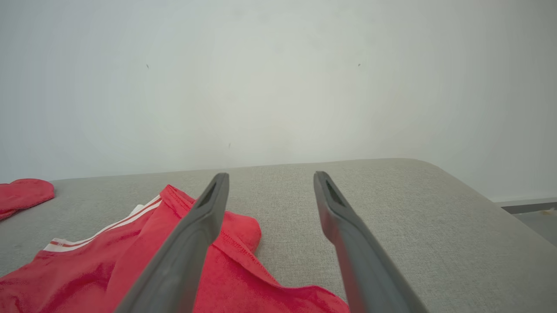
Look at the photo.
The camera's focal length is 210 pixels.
[request] How much deeper does the spot at pixel x=506, y=41 sit in the image than the garment @ x=131, y=261? Use cm. Roughly is fine. Number only.
[reply] 36
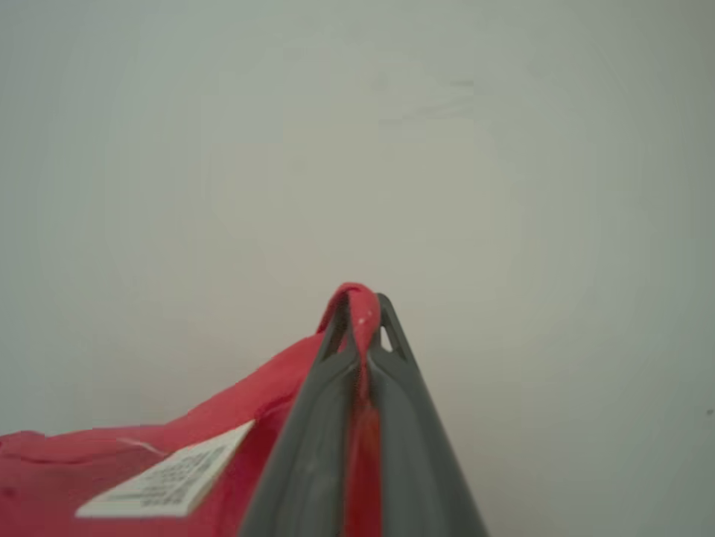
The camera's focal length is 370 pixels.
[request] How much deeper does the spot at pixel x=264, y=312 sit in the image than the spot at pixel x=530, y=299? Use cm. Roughly is fine. Number only.
[reply] 5
